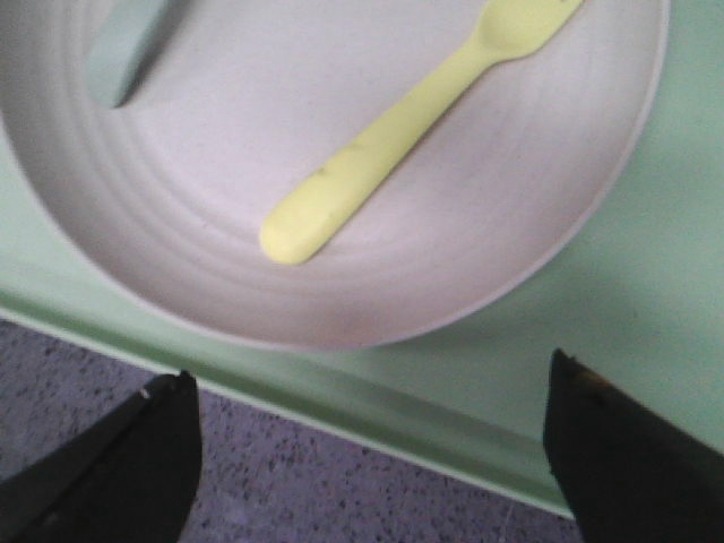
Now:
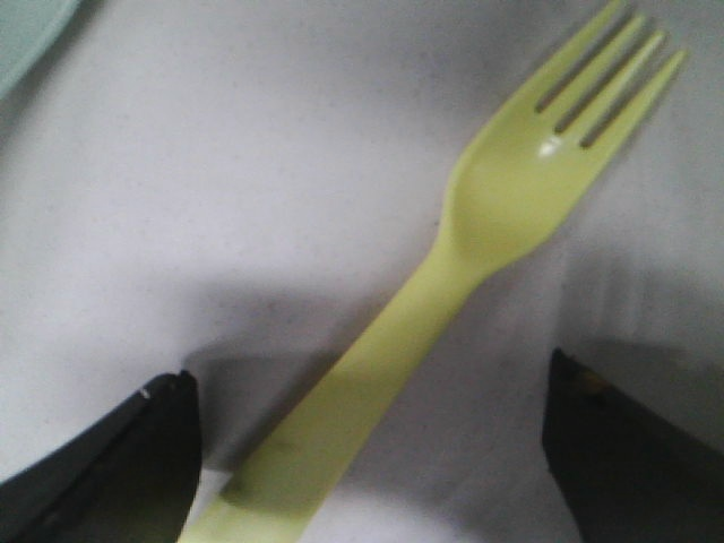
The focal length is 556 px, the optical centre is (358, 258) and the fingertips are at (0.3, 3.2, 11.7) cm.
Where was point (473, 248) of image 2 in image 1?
[492, 40]
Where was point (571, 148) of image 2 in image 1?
[555, 1]
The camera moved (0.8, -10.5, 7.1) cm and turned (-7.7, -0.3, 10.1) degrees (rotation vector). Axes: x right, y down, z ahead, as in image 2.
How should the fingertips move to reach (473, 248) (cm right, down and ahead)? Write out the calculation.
Same point in image 1: (492, 40)
Lens distortion: small
Without the rotation = (492, 40) rotated by (7.7, 0.3, -10.1) degrees = (454, -74)
Shift in y = -74 - 248 = -322 px
Pixels from centre = -74 - 258 = -332 px
Depth = (focal length * move down - pixels from centre * move ahead) / shift = (556 * (-10.5) - (-332) * 7.1) / (-322) = (-5838 - (-2357.2)) / (-322) = -3480.8 / (-322) = 10.8 cm
Right of the camera = (x - centre x) * depth / focal length = (473 - 358) * 10.8 / 556 = 2.2 cm
Down from the camera = (y - centre y) * depth / focal length = (248 - 258) * 10.8 / 556 = -0.2 cm
Offset = (right, down, depth) - fingertips = (2.2, -0.2, 10.8) - (0.3, 3.2, 11.7) = (1.9, -3.4, -0.9) cm
Between the fingers? no
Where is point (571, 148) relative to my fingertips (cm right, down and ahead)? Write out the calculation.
Same point in image 1: (555, 1)
Lens distortion: small
Without the rotation = (555, 1) rotated by (7.7, 0.3, -10.1) degrees = (515, -131)
Shift in y = -131 - 148 = -279 px
Pixels from centre = -131 - 258 = -389 px
Depth = (focal length * move down - pixels from centre * move ahead) / shift = (556 * (-10.5) - (-389) * 7.1) / (-279) = (-5838 - (-2761.9)) / (-279) = -3076.1 / (-279) = 11.0 cm
Right of the camera = (x - centre x) * depth / focal length = (571 - 358) * 11.0 / 556 = 4.2 cm
Down from the camera = (y - centre y) * depth / focal length = (148 - 258) * 11.0 / 556 = -2.2 cm
Offset = (right, down, depth) - fingertips = (4.2, -2.2, 11.0) - (0.3, 3.2, 11.7) = (3.9, -5.4, -0.7) cm
Between the fingers? no
